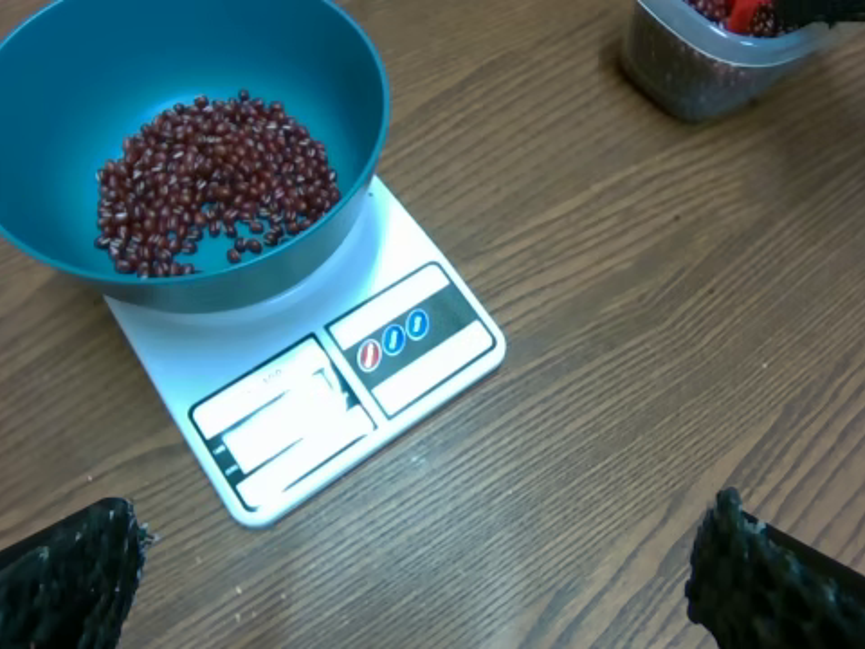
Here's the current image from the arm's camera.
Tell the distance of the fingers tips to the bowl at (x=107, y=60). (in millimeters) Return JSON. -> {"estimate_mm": 288}
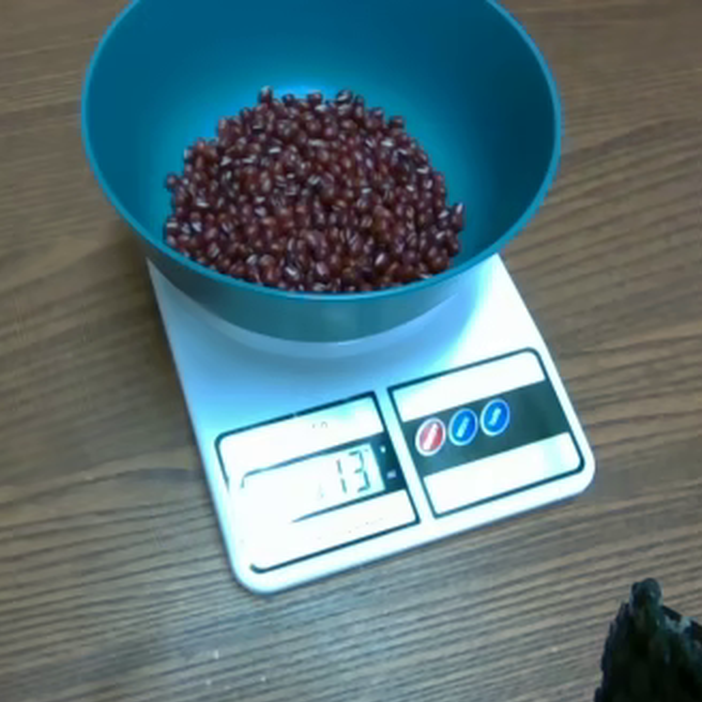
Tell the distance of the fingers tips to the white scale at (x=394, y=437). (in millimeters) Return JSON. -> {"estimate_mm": 188}
